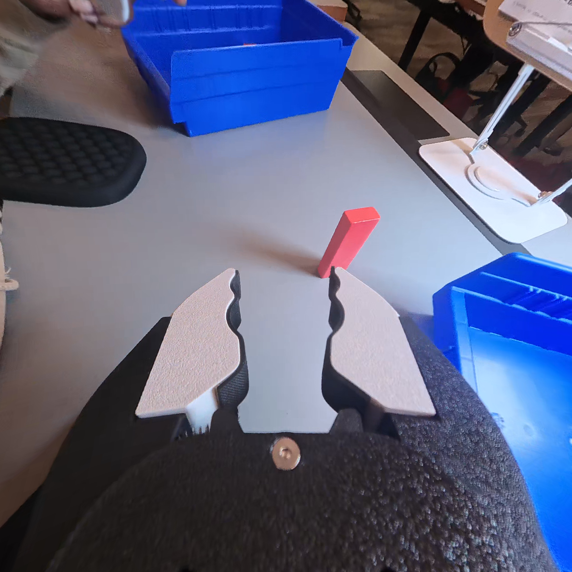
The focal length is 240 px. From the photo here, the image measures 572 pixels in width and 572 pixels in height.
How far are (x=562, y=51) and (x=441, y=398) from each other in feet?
1.391

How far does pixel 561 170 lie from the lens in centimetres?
170.1

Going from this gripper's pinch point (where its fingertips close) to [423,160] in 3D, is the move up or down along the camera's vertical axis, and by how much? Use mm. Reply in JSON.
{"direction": "up", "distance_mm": 208}

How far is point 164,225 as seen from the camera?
0.278 metres

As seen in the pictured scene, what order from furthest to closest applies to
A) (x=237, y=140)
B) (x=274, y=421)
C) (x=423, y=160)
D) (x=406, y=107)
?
1. (x=406, y=107)
2. (x=423, y=160)
3. (x=237, y=140)
4. (x=274, y=421)

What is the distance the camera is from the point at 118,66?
419mm

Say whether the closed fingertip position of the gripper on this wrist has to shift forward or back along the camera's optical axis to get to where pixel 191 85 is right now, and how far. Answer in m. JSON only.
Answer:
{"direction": "forward", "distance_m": 0.154}

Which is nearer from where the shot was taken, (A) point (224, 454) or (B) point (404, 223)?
(A) point (224, 454)

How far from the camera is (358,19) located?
2.779 meters

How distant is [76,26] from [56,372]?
660 millimetres

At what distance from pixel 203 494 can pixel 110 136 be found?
403mm

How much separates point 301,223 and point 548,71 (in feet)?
1.075

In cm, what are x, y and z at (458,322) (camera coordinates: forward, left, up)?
(21.1, -15.2, -3.2)

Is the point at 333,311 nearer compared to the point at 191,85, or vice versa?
the point at 333,311

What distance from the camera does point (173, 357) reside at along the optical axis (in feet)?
0.249

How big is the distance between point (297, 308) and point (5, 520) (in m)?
0.251

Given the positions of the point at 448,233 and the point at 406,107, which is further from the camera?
the point at 406,107

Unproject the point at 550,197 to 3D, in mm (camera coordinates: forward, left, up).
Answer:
(361, -399, 132)

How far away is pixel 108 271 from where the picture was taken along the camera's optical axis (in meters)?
0.243

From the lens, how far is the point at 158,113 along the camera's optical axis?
1.220 ft

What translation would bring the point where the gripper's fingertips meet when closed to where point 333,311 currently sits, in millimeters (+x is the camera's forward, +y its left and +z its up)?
(-40, -21, -19)

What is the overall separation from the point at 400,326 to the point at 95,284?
10.70 inches

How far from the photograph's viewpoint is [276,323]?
242 mm

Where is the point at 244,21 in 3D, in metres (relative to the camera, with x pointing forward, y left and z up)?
(0.429, 0.075, 0.474)

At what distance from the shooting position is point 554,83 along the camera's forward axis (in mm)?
2704

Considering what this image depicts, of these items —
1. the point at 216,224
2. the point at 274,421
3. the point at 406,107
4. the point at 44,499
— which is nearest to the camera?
the point at 44,499

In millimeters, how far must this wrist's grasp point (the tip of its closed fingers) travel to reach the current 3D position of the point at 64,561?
123
